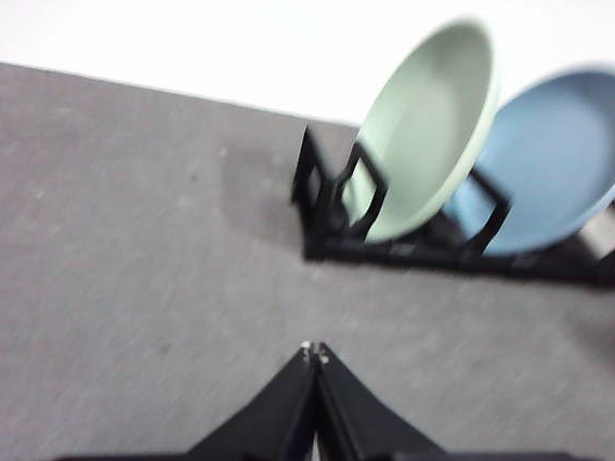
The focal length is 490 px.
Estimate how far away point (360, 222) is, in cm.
43.3
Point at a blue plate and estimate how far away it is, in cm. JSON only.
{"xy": [562, 148], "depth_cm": 47.9}
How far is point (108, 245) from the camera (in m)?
0.379
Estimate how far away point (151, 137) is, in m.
0.568
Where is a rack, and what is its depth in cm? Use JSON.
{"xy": [437, 246], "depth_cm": 46.9}
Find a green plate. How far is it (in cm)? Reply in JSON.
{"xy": [426, 129], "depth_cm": 45.3}
